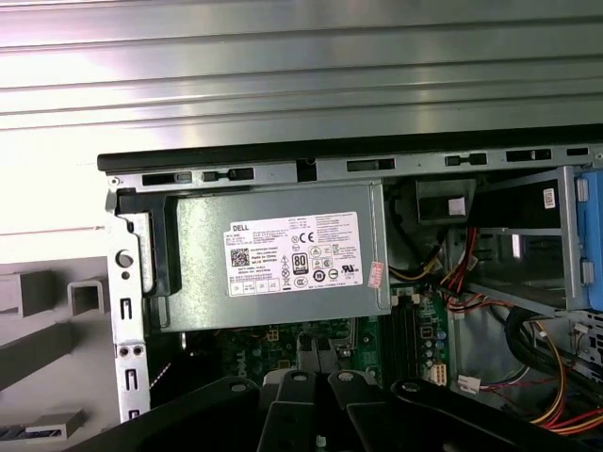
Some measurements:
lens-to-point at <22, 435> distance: 34.0 cm
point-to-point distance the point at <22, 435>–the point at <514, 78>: 58.7 cm
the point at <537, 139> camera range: 21.2 cm
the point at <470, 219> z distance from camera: 33.4 cm
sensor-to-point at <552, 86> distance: 37.8 cm
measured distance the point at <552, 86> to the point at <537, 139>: 22.8 cm
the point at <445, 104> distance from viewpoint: 37.5 cm
